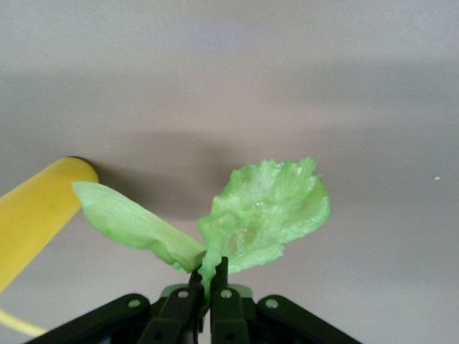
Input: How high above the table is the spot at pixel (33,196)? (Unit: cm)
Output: 6.4 cm
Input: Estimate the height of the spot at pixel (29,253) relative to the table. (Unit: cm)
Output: 9.8 cm
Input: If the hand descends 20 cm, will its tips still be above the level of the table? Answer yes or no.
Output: no
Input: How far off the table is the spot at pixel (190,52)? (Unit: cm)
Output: 0.0 cm
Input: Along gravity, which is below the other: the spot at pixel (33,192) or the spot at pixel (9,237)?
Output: the spot at pixel (33,192)
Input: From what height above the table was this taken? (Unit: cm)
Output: 23.9 cm
